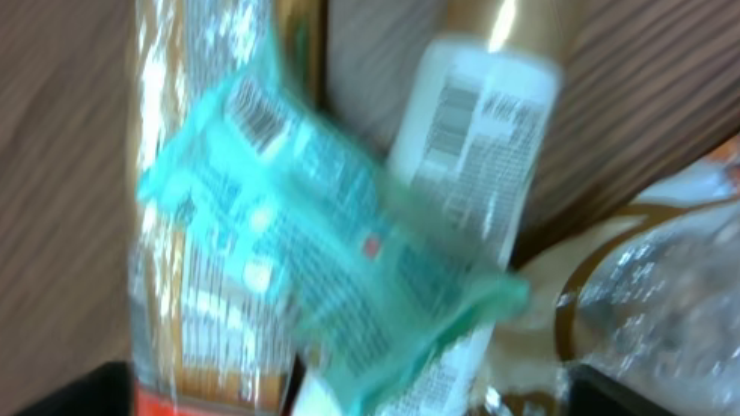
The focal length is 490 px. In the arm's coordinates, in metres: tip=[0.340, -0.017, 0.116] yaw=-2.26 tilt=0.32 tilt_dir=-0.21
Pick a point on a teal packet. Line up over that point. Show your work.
Teal packet: at (336, 243)
Spot straight below the gripper: (377, 293)
Gap right in the picture: about -0.015 m
Gap up in the picture: about 0.015 m
Picture right, in the arm's axes = (cos(yaw), sin(yaw)) = (cos(-2.26), sin(-2.26)) = (-0.636, -0.772)
Picture up, in the arm's axes = (-sin(yaw), cos(yaw)) = (0.772, -0.636)
Move = gap right * picture right + gap up * picture up = -0.015 * (-0.636, -0.772) + 0.015 * (0.772, -0.636) = (0.021, 0.002) m
New position = tip + move = (0.340, -0.017) + (0.021, 0.002) = (0.361, -0.015) m
Distance to move = sqrt(0.021^2 + 0.002^2) = 0.021 m
Already lined up (within 0.02 m)? 0.021 >= 0.02, so no
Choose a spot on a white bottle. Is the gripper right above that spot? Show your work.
White bottle: at (463, 156)
Spot straight below the gripper: (377, 293)
Gap right in the picture: about 0.025 m
Gap up in the picture: about 0.043 m
Picture right, in the arm's axes = (cos(yaw), sin(yaw)) = (cos(-2.26), sin(-2.26)) = (-0.636, -0.772)
Picture up, in the arm's axes = (-sin(yaw), cos(yaw)) = (0.772, -0.636)
Move = gap right * picture right + gap up * picture up = 0.025 * (-0.636, -0.772) + 0.043 * (0.772, -0.636) = (0.017, -0.047) m
New position = tip + move = (0.340, -0.017) + (0.017, -0.047) = (0.357, -0.064) m
Distance to move = sqrt(0.017^2 + (-0.047)^2) = 0.050 m
Lined up (within 0.02 m)? 0.050 >= 0.02, so no
